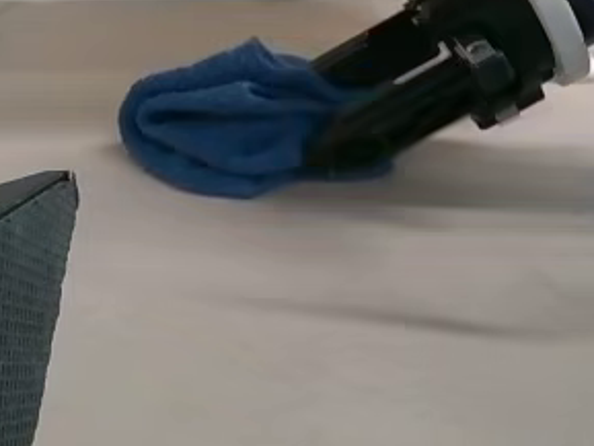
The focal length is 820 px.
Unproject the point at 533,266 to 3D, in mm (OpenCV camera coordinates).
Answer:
(70, 12, 244)

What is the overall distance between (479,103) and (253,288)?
105 millimetres

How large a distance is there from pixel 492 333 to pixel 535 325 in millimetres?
13

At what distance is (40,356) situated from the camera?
89 mm

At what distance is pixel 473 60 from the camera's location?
0.262 meters

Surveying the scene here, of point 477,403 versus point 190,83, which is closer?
point 477,403

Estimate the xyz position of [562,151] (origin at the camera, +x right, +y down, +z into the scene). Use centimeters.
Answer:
(10.2, -2.8, 31.4)

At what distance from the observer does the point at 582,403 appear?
0.195m

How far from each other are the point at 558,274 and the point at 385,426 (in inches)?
3.34

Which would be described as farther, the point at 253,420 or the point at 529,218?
the point at 529,218

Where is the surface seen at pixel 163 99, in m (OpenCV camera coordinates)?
(-0.050, -0.047, 0.301)

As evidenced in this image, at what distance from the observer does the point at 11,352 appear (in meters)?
0.079

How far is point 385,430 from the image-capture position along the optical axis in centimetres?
18.4

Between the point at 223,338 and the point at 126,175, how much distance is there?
0.096 meters

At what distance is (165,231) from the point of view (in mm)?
250

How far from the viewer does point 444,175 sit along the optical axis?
0.955 feet

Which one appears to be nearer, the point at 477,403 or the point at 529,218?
the point at 477,403

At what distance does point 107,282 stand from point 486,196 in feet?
0.429

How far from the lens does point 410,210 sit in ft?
0.878

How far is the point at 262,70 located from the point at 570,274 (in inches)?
5.12

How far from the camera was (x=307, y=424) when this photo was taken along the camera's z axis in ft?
0.604
